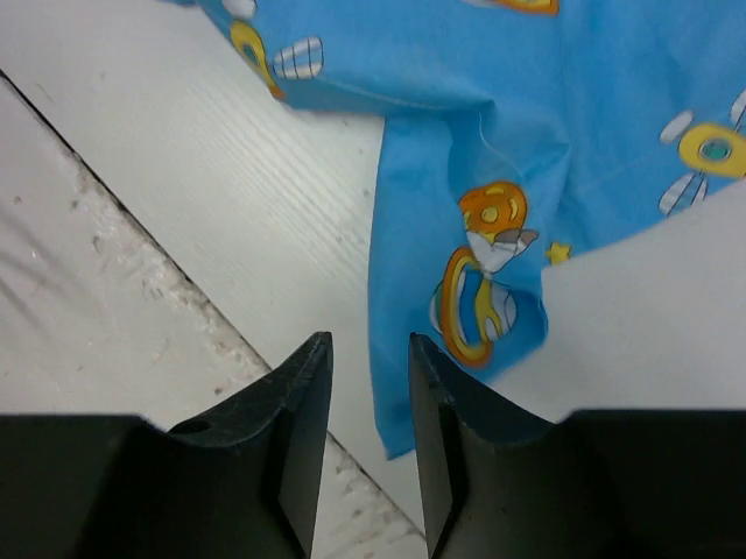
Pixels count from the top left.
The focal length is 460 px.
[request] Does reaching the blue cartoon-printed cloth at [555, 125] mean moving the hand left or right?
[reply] right
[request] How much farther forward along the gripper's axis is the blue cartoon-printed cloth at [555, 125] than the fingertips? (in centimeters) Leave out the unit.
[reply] 11.0
